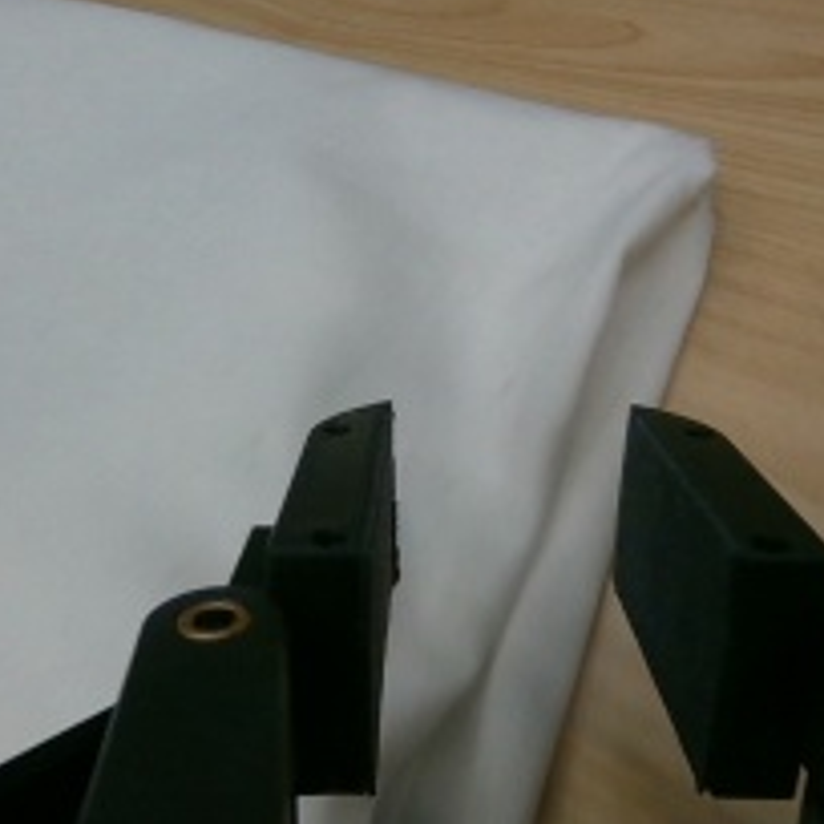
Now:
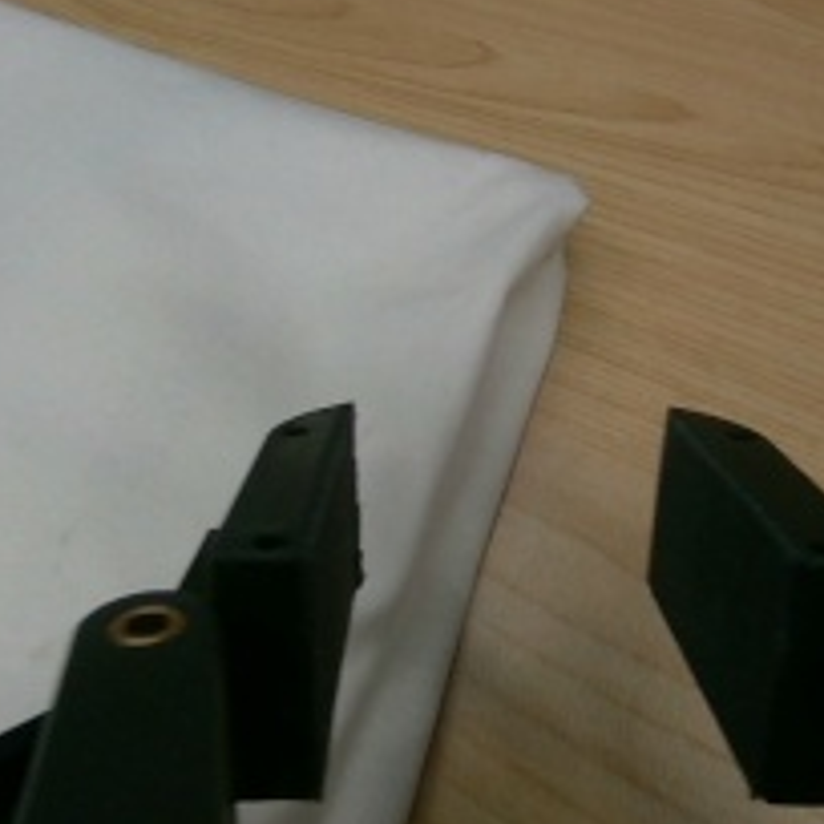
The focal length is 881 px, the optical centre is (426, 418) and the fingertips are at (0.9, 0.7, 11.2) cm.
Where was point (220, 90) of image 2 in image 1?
[392, 83]
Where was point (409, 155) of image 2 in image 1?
[563, 126]
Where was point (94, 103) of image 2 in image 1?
[284, 105]
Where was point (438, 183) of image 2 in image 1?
[585, 156]
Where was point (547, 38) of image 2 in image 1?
[693, 12]
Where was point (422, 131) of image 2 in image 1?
[574, 107]
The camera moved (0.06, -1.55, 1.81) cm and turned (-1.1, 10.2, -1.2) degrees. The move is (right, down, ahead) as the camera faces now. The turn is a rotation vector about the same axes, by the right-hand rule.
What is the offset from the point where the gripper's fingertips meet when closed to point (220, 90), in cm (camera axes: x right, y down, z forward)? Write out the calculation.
Match in image 1: (392, 83)
Lens distortion: small
With the camera's turn undone = (392, 83) rotated by (1.1, -10.2, 1.2) degrees = (239, 53)
Parallax in y = 53 - 90 = -37 px
Pixels from centre = 53 - 418 = -365 px
Depth = (focal length * move down - pixels from centre * move ahead) / parallax = (881 * (-1.55) - (-365) * 1.81) / (-37) = (-1365.55 - (-660.65)) / (-37) = -704.9 / (-37) = 19.1 cm
Right of the camera = (x - centre x) * depth / focal length = (220 - 426) * 19.1 / 881 = -4.5 cm
Down from the camera = (y - centre y) * depth / focal length = (90 - 418) * 19.1 / 881 = -7.1 cm
Offset = (right, down, depth) - fingertips = (-4.5, -7.1, 19.1) - (0.9, 0.7, 11.2) = (-5.4, -7.8, 7.9) cm
Between the fingers? no
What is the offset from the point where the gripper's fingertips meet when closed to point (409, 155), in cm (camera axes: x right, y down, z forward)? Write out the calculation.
Match in image 1: (563, 126)
Lens distortion: small
With the camera's turn undone = (563, 126) rotated by (1.1, -10.2, 1.2) degrees = (412, 112)
Parallax in y = 112 - 155 = -43 px
Pixels from centre = 112 - 418 = -306 px
Depth = (focal length * move down - pixels from centre * move ahead) / parallax = (881 * (-1.55) - (-306) * 1.81) / (-43) = (-1365.55 - (-553.86)) / (-43) = -811.69 / (-43) = 18.9 cm
Right of the camera = (x - centre x) * depth / focal length = (409 - 426) * 18.9 / 881 = -0.4 cm
Down from the camera = (y - centre y) * depth / focal length = (155 - 418) * 18.9 / 881 = -5.6 cm
Offset = (right, down, depth) - fingertips = (-0.4, -5.6, 18.9) - (0.9, 0.7, 11.2) = (-1.3, -6.3, 7.7) cm
Between the fingers? no
